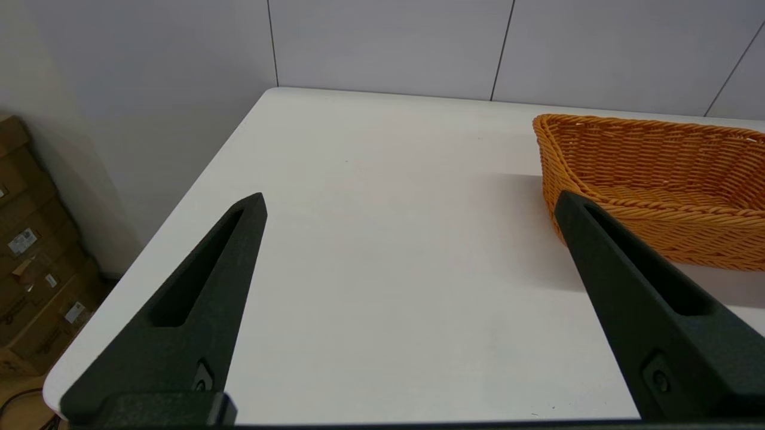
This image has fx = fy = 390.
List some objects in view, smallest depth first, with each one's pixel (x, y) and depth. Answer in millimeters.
brown wicker basket: [694, 193]; 498 mm
brown cardboard box: [13, 135]; 837 mm
brown cardboard box: [19, 170]; 864 mm
brown cardboard box: [14, 212]; 866 mm
brown cardboard box: [20, 242]; 894 mm
brown cardboard box: [22, 296]; 915 mm
brown cardboard box: [32, 352]; 962 mm
brown cardboard box: [50, 249]; 976 mm

